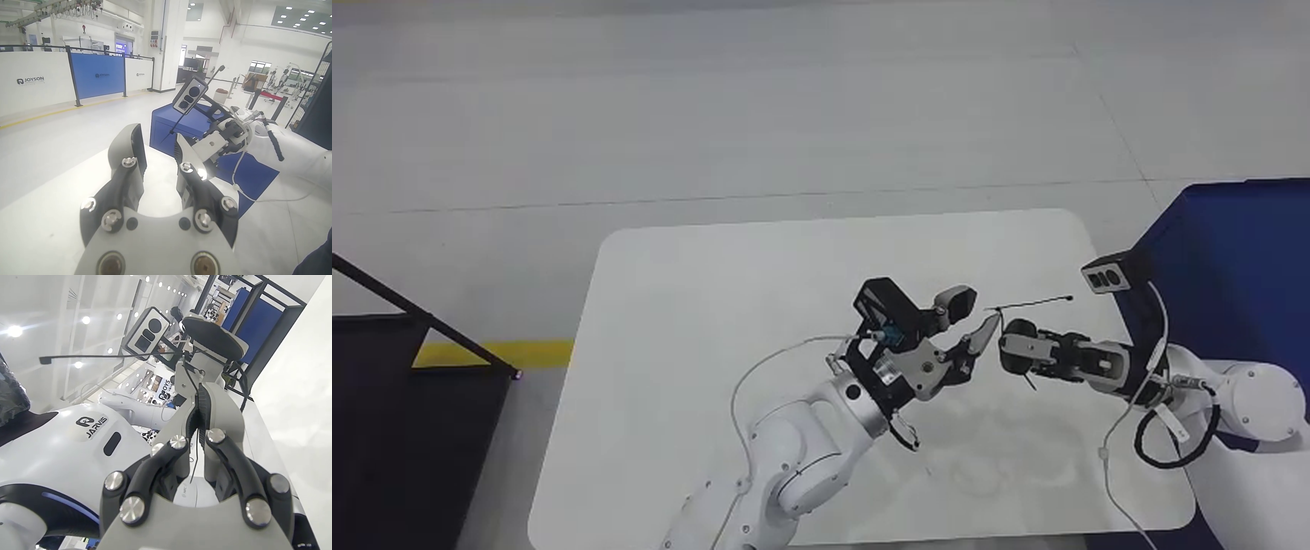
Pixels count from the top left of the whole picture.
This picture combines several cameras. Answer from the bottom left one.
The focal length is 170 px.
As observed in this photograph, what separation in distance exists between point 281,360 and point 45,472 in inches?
29.85

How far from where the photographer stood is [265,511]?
57mm

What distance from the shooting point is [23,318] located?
315.5 centimetres

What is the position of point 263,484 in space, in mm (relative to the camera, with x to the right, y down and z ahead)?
(41, 31, 70)

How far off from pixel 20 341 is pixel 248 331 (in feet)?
13.486

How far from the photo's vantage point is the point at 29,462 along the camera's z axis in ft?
1.141

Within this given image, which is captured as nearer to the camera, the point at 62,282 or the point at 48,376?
the point at 62,282

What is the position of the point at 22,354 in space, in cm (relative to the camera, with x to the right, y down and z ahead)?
(-290.5, -114.9, 353.2)

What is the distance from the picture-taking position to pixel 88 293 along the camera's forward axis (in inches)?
157.42

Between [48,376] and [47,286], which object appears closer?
[47,286]

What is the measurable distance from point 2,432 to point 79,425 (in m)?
0.167

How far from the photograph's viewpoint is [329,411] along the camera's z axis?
0.321 meters

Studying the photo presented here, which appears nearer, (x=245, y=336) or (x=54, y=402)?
(x=245, y=336)

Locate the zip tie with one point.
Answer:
[102,356]

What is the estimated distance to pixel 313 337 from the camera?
0.453 m

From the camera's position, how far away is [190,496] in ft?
1.539

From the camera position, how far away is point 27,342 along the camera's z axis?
11.379 feet

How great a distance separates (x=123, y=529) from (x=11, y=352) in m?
4.541
